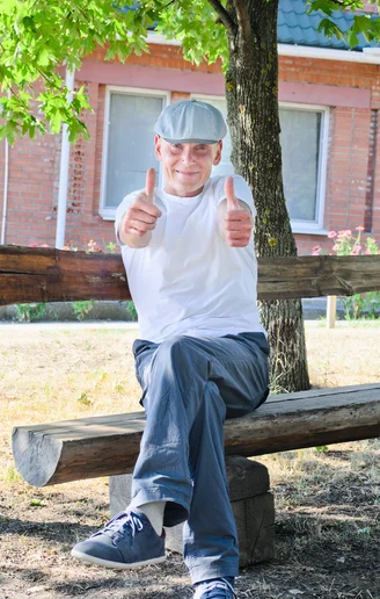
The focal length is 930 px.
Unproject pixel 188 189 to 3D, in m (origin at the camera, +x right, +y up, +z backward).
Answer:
(-0.01, 0.40, -3.44)

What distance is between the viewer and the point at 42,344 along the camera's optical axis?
837 cm

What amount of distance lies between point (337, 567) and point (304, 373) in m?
2.82

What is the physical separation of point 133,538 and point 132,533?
16 mm

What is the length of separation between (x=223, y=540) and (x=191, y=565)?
13 centimetres

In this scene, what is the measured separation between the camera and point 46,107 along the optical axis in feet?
20.5

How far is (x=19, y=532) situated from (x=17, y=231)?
8.45 m

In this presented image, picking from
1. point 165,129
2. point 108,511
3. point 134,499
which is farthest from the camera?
point 108,511

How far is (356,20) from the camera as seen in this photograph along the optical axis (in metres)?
5.13

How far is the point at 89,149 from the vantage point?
1209 cm

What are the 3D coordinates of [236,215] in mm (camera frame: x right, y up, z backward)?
(161, 288, -3205)

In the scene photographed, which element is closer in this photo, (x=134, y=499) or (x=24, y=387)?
(x=134, y=499)

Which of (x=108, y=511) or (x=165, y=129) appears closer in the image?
(x=165, y=129)

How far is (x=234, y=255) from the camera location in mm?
3344

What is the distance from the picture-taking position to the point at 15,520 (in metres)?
4.08

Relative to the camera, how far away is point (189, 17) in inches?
286

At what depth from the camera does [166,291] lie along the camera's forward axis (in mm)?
3353

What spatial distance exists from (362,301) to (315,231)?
183cm

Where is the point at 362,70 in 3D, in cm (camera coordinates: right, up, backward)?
(238, 317, -1294)

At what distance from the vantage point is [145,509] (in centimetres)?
282

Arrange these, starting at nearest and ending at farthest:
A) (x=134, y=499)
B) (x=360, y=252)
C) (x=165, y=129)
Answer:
(x=134, y=499) < (x=165, y=129) < (x=360, y=252)

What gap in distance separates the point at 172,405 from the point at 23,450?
1.81 ft

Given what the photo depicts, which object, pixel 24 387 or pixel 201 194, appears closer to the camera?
pixel 201 194
